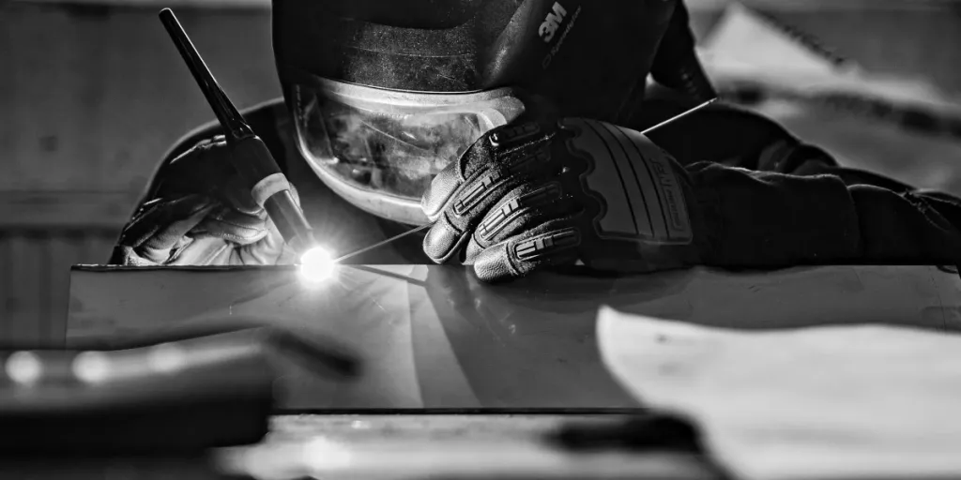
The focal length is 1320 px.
[request] How far off is the welding glove near (562, 202) from whoever took this picture? Tell me briefly.
[reply] 83.0 cm or so.
[request] Work out how far the helmet lens is from the camera's viewpoint. Tell me briefly.
[reply] Around 97.3 cm.
[request] Does the gap between the lens and pixel (517, 155) exceed 200 cm?
[reply] No
[request] What's the camera's distance to pixel (406, 116)? Tell me briefly.
[reply] Estimated at 95.2 cm.
